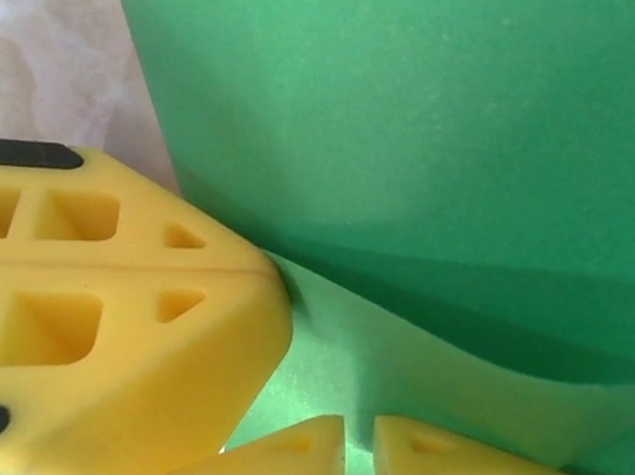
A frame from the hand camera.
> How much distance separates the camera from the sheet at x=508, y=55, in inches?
From the viewpoint of this photo, the sheet at x=508, y=55 is 2.2in away.
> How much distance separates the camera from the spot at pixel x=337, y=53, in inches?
From the viewpoint of this photo, the spot at pixel x=337, y=53 is 2.8in away.
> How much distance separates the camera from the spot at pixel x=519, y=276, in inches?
From the viewpoint of this photo, the spot at pixel x=519, y=276 is 2.5in away.
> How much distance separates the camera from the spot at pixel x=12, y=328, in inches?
From the viewpoint of this photo, the spot at pixel x=12, y=328 is 2.6in away.
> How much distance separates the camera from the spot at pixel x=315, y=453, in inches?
From the viewpoint of this photo, the spot at pixel x=315, y=453 is 3.0in away.
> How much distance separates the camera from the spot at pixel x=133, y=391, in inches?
From the viewpoint of this photo, the spot at pixel x=133, y=391 is 2.5in away.
